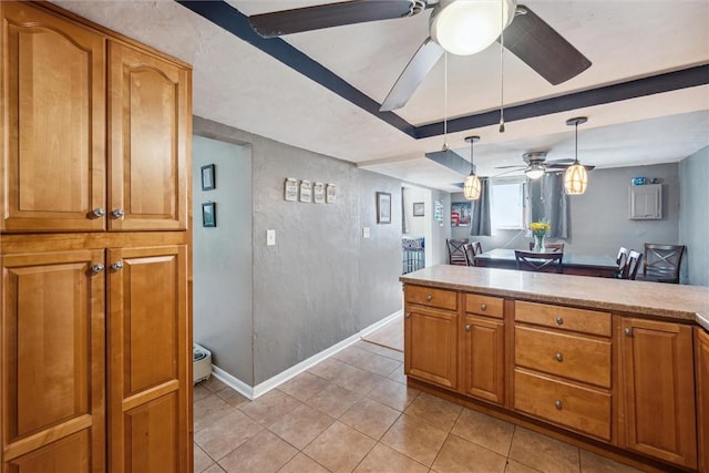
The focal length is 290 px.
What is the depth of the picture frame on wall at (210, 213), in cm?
257.6
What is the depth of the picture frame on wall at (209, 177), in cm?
256.9
